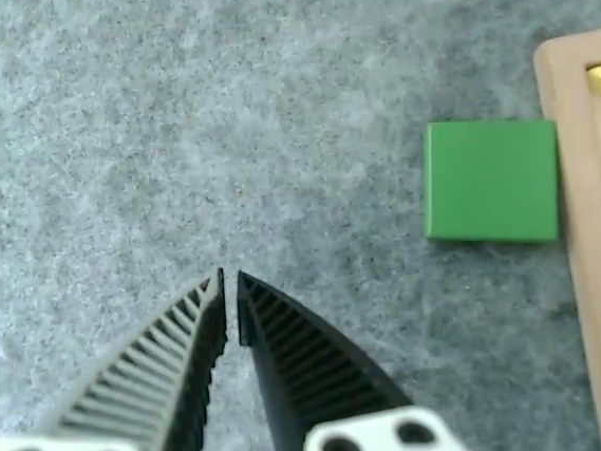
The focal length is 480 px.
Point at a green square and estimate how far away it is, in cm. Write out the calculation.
Pixel: (490, 180)
Edges: (490, 122), (492, 240)
Apparent size = sqrt((492 - 490)**2 + (240 - 122)**2) = 118 px
True size ~ 3.3 cm
Depth = focal length * true size / apparent size = 480 * 3.3 / 118 = 13.4 cm
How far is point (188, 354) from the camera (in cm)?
9.8
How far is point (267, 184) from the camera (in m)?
0.151
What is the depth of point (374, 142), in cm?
14.6
